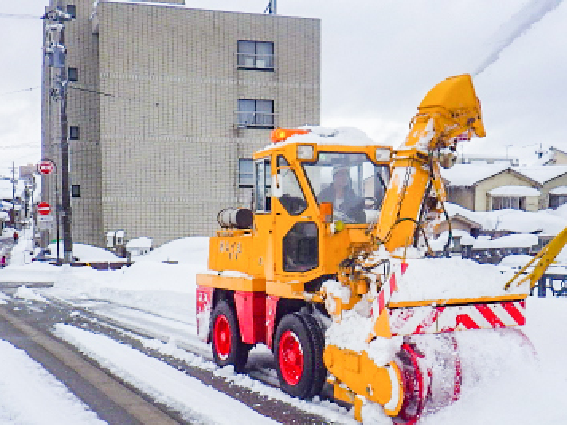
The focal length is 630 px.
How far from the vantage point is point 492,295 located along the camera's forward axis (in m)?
5.84

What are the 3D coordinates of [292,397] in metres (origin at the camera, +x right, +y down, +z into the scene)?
(0.10, 2.02, 6.77)

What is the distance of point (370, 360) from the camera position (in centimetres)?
569

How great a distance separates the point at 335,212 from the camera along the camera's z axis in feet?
23.4

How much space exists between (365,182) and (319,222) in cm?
87

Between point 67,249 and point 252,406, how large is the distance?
19120 millimetres

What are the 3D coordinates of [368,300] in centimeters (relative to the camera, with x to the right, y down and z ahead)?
(86, 88, 623)

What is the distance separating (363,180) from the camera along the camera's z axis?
24.2 ft

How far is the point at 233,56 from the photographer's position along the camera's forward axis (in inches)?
1178

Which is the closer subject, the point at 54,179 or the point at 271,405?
the point at 271,405

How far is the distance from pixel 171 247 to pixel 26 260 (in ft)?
51.2

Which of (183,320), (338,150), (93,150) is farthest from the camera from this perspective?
(93,150)

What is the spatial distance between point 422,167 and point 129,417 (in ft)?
12.6

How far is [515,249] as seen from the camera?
30519 mm

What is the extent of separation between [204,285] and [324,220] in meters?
3.34

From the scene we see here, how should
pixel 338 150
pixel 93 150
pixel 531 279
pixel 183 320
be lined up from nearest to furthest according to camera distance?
pixel 531 279
pixel 338 150
pixel 183 320
pixel 93 150

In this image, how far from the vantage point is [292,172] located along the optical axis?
23.5 feet

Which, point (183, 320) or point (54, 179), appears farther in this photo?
point (54, 179)

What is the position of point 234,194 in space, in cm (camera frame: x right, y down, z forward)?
(-228, -81, 2994)

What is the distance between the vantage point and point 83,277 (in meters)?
21.8

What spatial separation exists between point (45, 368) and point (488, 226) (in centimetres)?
2905

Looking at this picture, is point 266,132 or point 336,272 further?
point 266,132

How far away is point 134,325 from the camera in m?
12.3
